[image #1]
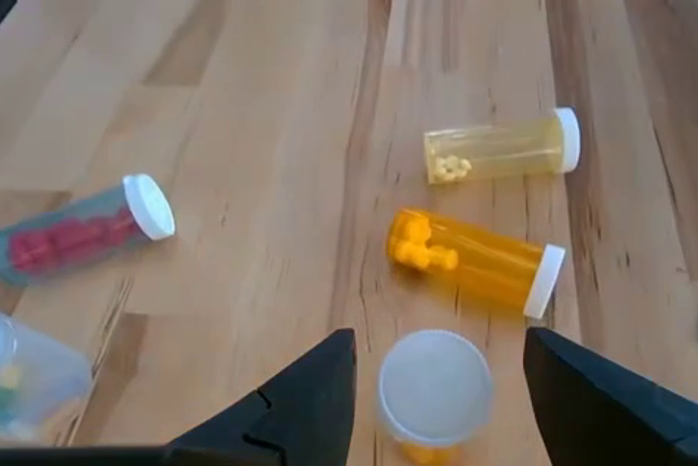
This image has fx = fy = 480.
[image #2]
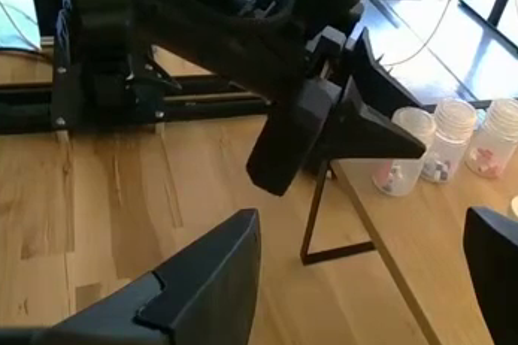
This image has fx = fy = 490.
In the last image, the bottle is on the right.
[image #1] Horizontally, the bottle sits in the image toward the right.
